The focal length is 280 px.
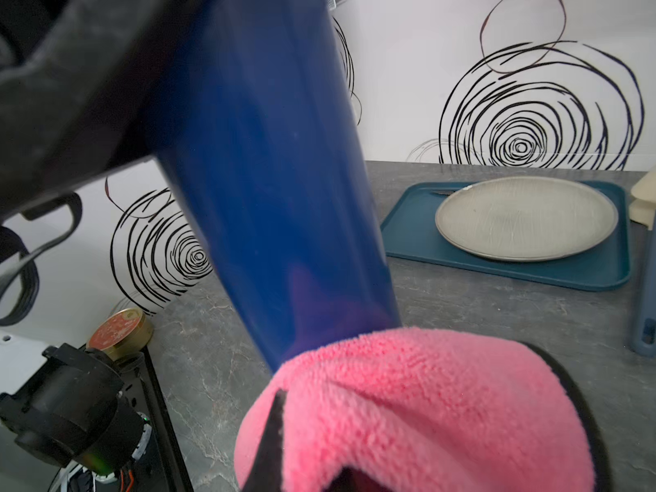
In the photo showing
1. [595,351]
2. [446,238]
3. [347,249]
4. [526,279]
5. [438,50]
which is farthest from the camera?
[438,50]

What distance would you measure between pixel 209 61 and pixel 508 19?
2.152ft

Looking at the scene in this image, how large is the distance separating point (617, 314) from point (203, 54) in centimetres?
42.3

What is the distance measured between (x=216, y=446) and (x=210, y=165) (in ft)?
1.142

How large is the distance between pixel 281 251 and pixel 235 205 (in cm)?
1.8

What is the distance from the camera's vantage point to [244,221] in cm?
7.5

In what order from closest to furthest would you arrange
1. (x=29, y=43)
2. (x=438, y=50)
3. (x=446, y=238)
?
1. (x=29, y=43)
2. (x=446, y=238)
3. (x=438, y=50)

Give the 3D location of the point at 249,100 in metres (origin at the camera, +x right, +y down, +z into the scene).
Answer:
(-0.019, -0.032, 0.063)

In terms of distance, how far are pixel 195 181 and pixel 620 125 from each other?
0.676 metres

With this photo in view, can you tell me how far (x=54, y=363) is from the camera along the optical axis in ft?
0.787

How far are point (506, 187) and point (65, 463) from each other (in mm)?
674

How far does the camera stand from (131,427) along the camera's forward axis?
0.301 m

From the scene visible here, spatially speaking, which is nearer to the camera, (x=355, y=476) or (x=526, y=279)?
(x=355, y=476)

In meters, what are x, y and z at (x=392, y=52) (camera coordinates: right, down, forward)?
(0.149, -0.428, 0.671)

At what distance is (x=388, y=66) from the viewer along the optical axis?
0.696 m

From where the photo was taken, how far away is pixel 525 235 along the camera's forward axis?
0.413m

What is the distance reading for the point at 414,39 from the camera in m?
0.626

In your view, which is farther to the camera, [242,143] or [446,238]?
[446,238]

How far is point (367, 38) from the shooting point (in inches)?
27.43

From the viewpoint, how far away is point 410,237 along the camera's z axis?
1.611 ft

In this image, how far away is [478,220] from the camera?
1.527 feet

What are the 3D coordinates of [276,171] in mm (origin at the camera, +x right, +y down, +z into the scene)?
(-14, -18, 71)

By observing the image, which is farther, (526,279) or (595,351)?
(526,279)
